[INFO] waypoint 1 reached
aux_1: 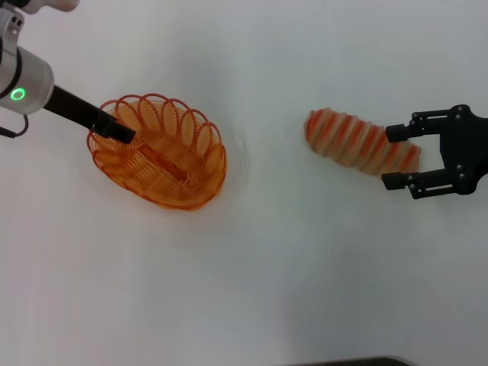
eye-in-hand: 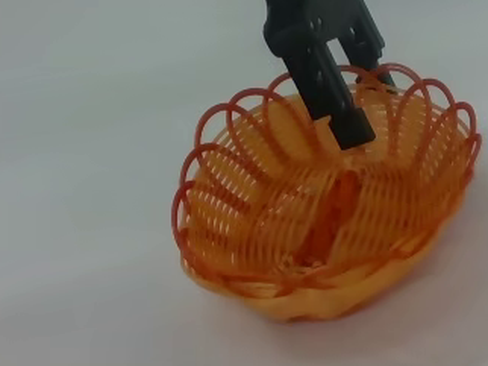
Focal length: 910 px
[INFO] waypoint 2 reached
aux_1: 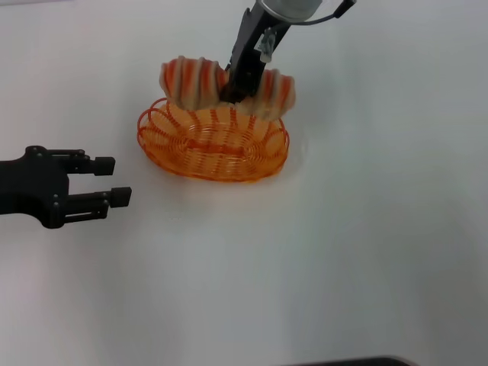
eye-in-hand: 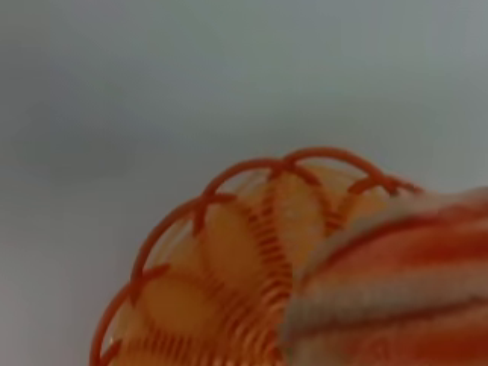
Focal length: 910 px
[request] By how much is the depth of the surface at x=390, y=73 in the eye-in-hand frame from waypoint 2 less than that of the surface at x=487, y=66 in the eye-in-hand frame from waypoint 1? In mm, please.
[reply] 246
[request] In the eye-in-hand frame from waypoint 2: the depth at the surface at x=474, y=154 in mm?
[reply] 330
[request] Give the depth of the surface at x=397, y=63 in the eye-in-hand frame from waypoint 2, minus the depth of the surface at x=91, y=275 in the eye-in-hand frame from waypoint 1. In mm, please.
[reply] -105
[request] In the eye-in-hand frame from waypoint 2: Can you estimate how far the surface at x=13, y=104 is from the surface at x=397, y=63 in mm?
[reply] 140
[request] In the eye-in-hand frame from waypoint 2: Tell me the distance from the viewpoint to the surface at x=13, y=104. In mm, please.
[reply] 322
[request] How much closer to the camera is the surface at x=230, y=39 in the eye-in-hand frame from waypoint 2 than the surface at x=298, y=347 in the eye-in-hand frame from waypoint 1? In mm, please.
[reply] 51
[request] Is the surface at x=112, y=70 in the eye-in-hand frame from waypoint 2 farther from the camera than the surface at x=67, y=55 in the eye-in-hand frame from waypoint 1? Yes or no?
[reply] No
